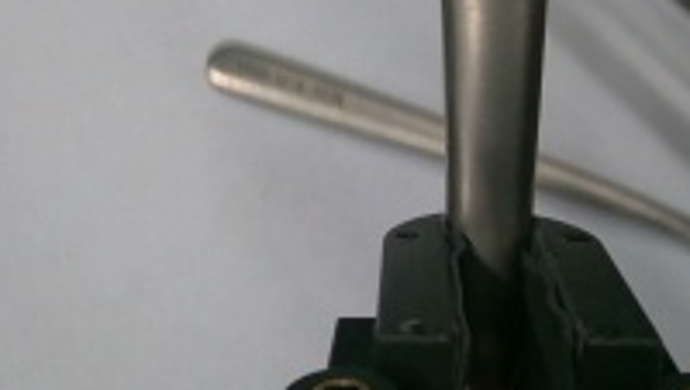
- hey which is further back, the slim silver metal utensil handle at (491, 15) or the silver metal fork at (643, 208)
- That would be the silver metal fork.
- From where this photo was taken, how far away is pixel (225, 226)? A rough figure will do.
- 0.18 metres, roughly.
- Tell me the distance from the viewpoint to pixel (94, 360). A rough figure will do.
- It's 0.18 metres away.
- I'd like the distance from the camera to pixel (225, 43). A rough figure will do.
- Depth: 0.20 metres.
